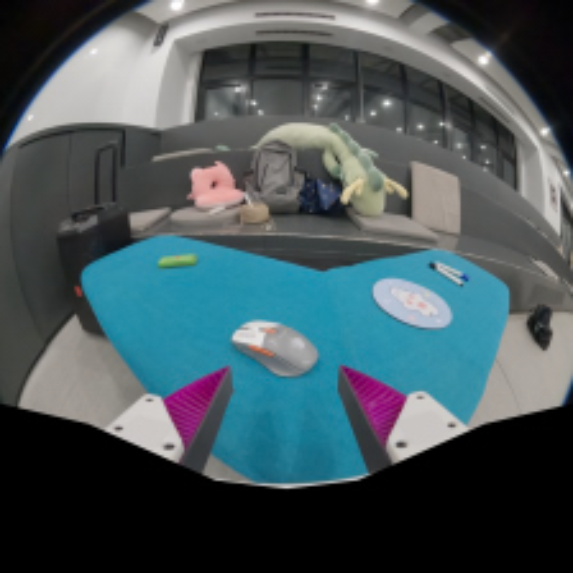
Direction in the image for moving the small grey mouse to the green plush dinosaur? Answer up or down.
Up.

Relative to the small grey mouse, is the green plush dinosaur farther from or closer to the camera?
Farther.

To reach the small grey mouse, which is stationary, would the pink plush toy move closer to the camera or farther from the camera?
Closer.

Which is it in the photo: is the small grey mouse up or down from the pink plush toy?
Down.

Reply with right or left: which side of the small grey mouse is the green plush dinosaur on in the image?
Right.

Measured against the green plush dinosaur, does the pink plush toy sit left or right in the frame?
Left.

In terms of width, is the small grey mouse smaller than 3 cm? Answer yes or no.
No.

